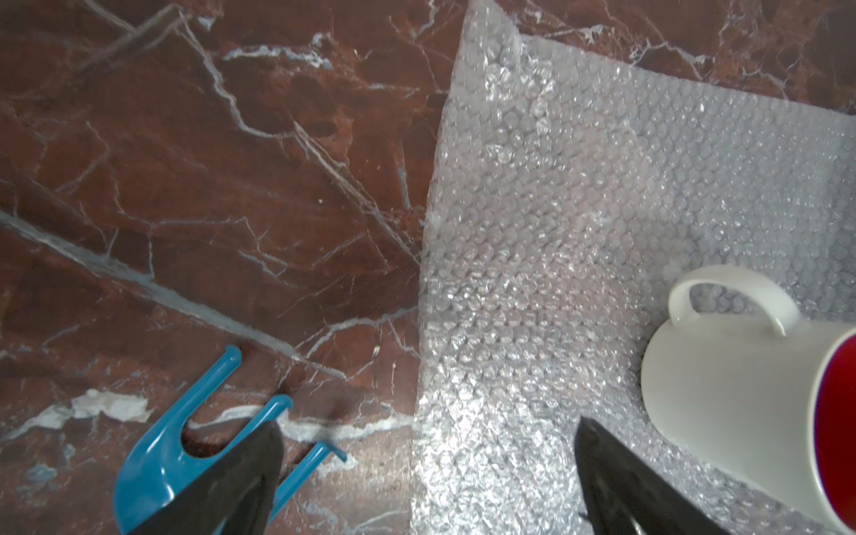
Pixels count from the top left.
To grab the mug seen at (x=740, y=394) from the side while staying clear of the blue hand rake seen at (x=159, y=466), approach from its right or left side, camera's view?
Right
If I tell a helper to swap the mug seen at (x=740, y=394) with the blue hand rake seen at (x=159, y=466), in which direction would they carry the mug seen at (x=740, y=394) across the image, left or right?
Left
